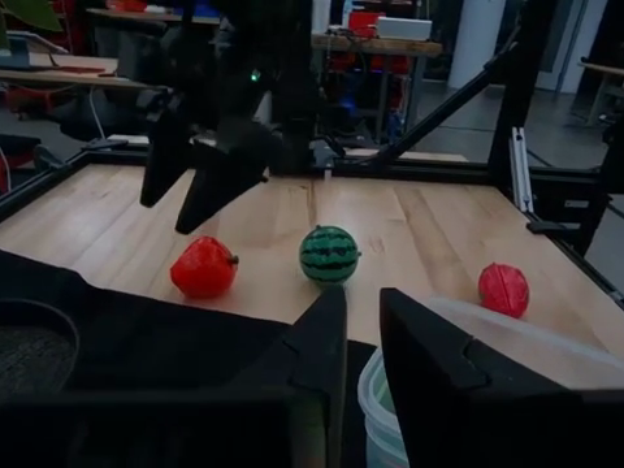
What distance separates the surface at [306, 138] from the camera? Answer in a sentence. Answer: In camera coordinates, the surface at [306, 138] has a depth of 73 cm.
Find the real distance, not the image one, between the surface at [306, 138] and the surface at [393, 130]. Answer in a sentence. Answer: The surface at [306, 138] and the surface at [393, 130] are 294 cm apart.
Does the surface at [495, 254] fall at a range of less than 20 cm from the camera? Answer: No.
